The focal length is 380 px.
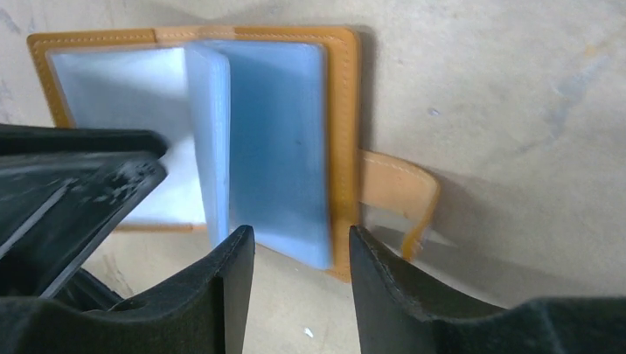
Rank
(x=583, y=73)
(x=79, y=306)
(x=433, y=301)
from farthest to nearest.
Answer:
(x=79, y=306) > (x=583, y=73) > (x=433, y=301)

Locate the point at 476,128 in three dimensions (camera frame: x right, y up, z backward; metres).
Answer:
(0.049, 0.015, -0.115)

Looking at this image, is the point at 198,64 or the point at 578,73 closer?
the point at 578,73

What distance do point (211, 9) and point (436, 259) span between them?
13.7 cm

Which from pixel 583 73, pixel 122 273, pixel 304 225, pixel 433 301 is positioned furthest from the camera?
pixel 122 273

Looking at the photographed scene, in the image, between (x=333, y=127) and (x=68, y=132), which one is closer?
(x=333, y=127)

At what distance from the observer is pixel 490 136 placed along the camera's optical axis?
0.11m

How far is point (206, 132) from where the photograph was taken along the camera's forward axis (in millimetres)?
150

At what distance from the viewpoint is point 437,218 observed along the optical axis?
0.13 m

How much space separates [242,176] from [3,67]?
0.33 m

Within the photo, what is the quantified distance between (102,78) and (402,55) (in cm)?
13.6

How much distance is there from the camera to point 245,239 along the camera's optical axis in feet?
0.41

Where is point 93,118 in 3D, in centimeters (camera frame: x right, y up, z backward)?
(-10.7, 2.8, -18.3)

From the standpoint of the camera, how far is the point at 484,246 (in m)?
0.13

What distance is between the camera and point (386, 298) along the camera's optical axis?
0.271 feet

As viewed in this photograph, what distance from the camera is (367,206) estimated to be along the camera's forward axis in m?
0.15

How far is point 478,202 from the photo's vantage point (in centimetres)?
12.2

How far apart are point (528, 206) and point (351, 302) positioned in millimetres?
92

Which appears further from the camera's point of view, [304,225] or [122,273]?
[122,273]

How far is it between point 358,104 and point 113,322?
10.8cm

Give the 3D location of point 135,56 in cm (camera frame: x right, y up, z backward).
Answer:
(-8.0, 5.4, -16.9)

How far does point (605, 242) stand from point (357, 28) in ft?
0.32

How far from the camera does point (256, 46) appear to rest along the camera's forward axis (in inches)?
5.60
